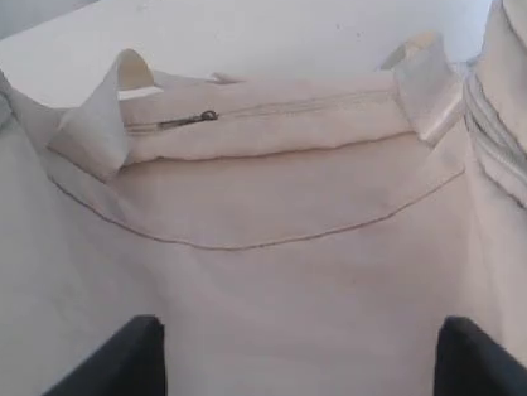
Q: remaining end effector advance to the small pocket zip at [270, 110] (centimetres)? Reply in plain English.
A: It's 29 cm.
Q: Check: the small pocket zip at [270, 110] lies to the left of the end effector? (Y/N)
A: Y.
